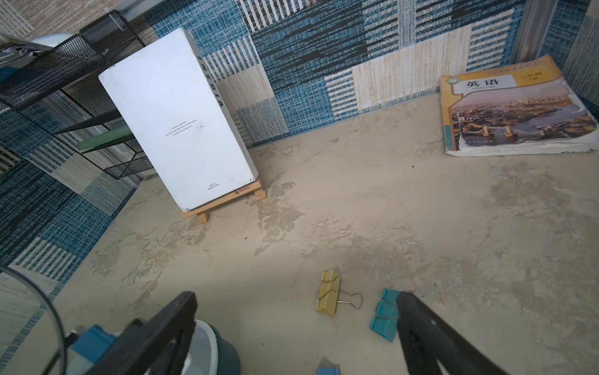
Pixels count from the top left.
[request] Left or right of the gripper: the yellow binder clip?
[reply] Right.
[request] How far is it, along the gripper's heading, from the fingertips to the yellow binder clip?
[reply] 0.140m.
